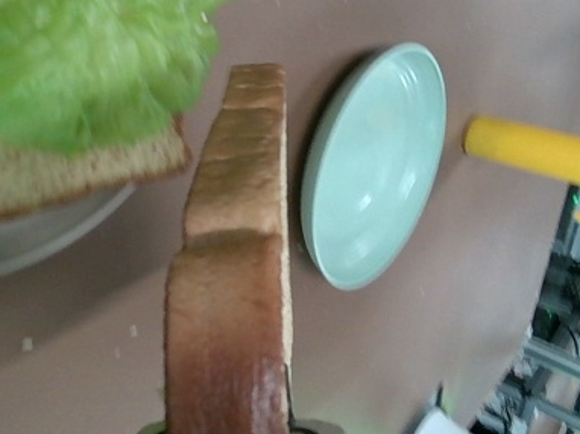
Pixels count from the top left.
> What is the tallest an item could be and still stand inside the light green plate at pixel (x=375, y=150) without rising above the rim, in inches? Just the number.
0.8
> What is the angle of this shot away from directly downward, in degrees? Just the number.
59
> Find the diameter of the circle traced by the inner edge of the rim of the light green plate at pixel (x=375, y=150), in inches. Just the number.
7.5
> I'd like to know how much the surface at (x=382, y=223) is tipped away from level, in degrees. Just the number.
18
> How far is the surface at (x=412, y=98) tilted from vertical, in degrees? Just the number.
72
